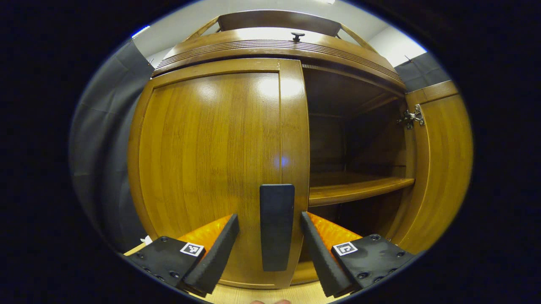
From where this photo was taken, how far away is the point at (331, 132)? Approximately 53 cm
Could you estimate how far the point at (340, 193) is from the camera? Approximately 17 cm
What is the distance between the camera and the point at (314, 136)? Approximately 52 cm
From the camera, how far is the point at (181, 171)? Approximately 15 cm
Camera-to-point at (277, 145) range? Approximately 16 cm
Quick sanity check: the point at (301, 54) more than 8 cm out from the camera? Yep
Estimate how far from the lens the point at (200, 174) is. Approximately 15 cm
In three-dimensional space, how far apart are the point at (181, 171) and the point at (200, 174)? Approximately 3 cm
